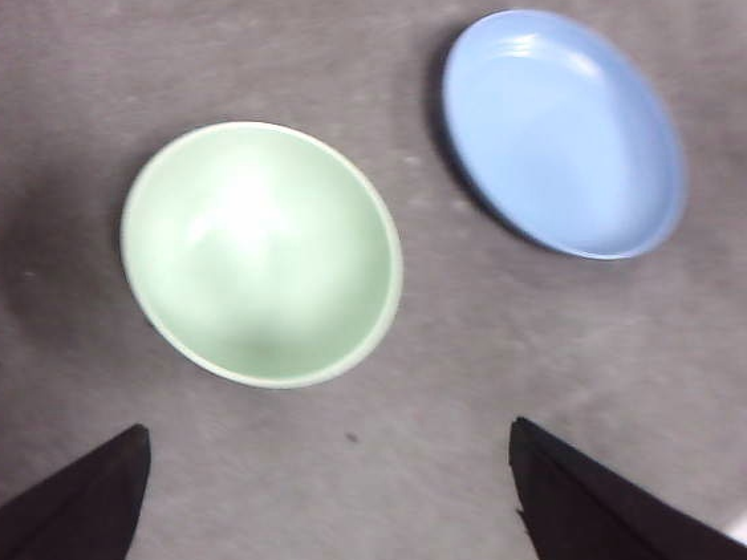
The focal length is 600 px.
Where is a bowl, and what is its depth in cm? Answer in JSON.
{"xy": [259, 252], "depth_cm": 34.9}
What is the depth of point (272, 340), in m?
0.318
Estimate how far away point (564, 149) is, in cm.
45.5
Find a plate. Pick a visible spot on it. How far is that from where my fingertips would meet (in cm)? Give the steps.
Where the fingertips would meet: at (337, 438), depth: about 12.3 cm
Plate: at (561, 133), depth: about 45.9 cm
Ahead = object depth - fingertip depth = 45.9 - 12.3 = 33.6 cm
Right of the fingertips: about 17.3 cm
Down from the fingertips: about -15.2 cm
Straight-line distance = sqrt(ahead^2 + right^2 + down^2) = sqrt(33.6^2 + 17.3^2 + (-15.2)^2) = 40.7 cm
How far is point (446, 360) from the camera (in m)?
0.371
